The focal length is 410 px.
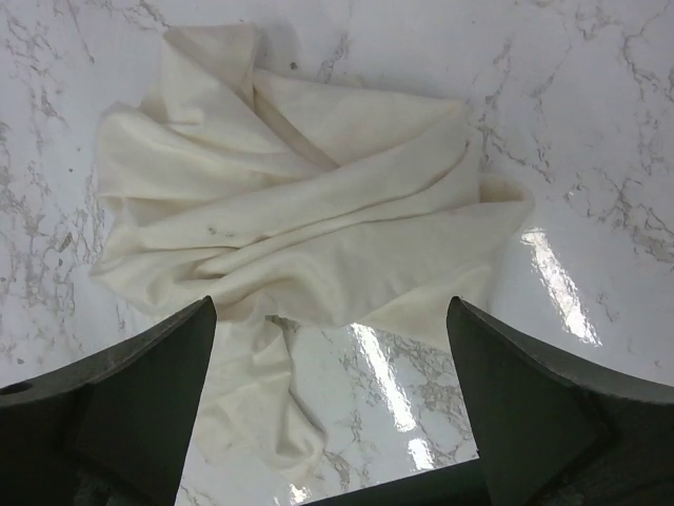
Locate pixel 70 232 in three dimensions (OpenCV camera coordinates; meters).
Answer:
(-0.261, -0.021, 0.402)

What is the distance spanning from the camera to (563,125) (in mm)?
249

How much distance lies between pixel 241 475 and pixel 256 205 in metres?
0.245

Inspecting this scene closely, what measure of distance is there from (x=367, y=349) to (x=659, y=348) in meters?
0.178

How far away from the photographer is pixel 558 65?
0.248 metres

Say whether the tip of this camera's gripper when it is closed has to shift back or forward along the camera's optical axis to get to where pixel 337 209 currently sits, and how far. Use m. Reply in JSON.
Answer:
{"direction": "forward", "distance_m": 0.080}

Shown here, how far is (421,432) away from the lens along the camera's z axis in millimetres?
290

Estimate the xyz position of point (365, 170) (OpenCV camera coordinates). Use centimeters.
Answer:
(1.6, -4.4, 21.6)

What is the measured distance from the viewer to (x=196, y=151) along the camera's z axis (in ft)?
0.806

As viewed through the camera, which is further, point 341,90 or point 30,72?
point 30,72

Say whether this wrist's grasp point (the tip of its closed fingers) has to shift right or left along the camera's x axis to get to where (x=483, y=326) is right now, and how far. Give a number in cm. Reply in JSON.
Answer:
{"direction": "right", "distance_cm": 4.4}

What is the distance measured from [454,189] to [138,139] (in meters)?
0.195

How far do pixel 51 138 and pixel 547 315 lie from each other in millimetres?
467

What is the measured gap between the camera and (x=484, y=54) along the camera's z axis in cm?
26.3

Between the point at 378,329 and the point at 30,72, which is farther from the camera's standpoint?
the point at 30,72

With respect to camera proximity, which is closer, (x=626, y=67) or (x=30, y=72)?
(x=626, y=67)

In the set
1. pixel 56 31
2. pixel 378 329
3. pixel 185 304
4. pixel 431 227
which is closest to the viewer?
pixel 431 227

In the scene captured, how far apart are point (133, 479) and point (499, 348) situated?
0.298ft

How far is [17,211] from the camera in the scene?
42.8 centimetres

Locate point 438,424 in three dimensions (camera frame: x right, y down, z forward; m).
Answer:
(0.072, 0.118, 0.285)

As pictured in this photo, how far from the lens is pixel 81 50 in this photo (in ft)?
1.261

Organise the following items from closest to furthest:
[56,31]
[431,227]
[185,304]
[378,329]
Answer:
[431,227]
[185,304]
[378,329]
[56,31]

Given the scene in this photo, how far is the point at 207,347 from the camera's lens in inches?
5.57

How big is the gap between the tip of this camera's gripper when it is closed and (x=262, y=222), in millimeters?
105

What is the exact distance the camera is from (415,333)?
0.282 m

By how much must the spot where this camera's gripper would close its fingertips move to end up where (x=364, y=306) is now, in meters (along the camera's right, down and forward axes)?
(0.019, 0.009, 0.090)

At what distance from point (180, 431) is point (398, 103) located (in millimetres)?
216
